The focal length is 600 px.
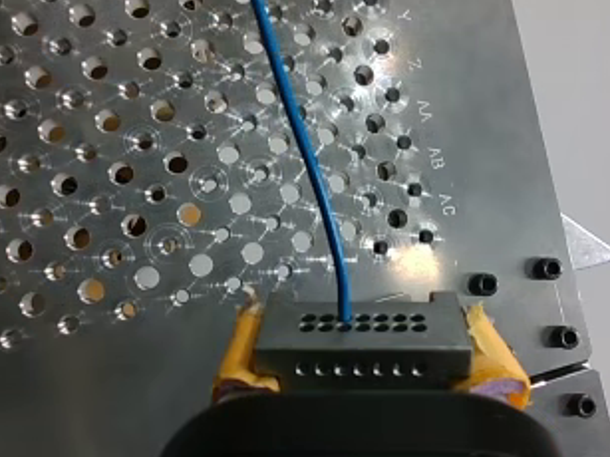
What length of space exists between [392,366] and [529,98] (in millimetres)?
182

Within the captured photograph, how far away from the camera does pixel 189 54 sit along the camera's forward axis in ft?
0.771

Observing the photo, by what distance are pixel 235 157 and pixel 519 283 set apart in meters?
0.128

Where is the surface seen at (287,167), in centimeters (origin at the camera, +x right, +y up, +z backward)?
(-0.7, 2.4, -23.7)

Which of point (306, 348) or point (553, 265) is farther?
point (553, 265)

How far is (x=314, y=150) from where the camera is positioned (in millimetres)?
239

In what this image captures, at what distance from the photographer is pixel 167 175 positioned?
231mm

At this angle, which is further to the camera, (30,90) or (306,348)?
(30,90)

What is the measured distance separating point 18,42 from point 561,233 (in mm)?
225

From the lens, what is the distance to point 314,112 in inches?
9.44

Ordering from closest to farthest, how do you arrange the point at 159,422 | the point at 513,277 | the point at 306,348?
the point at 306,348 < the point at 159,422 < the point at 513,277

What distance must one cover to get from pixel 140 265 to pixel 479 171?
141mm

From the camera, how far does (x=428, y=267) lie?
0.795 ft

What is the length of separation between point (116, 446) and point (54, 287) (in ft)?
0.204

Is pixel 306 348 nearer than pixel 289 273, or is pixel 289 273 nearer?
pixel 306 348

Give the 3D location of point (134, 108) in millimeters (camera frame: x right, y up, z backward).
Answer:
(-64, 45, -232)

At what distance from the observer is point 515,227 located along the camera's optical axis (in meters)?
0.248

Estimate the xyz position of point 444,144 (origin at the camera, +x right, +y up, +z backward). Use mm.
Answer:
(58, 35, -246)

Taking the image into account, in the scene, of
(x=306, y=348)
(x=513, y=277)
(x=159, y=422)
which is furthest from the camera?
(x=513, y=277)

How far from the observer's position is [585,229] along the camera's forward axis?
275mm

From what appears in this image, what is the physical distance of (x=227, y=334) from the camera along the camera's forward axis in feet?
0.757

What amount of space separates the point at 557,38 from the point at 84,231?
0.738 ft

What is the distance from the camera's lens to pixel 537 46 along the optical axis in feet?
0.905
